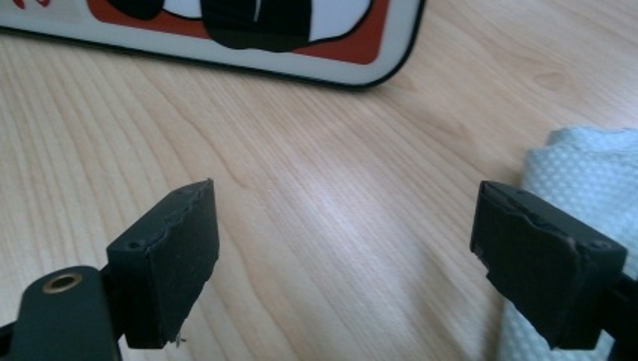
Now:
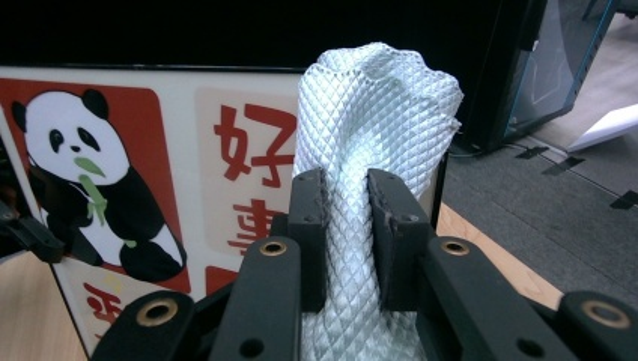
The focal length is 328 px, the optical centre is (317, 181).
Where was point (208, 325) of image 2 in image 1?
on the gripper
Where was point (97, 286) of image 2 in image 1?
out of view
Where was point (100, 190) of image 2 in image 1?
out of view
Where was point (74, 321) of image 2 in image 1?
out of view
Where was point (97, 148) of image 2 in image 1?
out of view
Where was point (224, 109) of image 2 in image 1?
out of view
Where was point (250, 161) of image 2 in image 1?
out of view
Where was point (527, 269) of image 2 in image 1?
out of view
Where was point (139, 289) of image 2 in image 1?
out of view
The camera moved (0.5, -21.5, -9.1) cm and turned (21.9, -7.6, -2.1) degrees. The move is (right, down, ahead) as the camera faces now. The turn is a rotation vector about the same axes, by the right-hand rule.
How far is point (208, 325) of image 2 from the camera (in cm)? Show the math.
Match in image 1: it moves with the camera, so can't triangulate
Depth ≈ 6.5 cm
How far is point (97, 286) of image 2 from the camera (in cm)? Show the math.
Match in image 1: out of view, so can't triangulate
Depth ≈ 26.8 cm
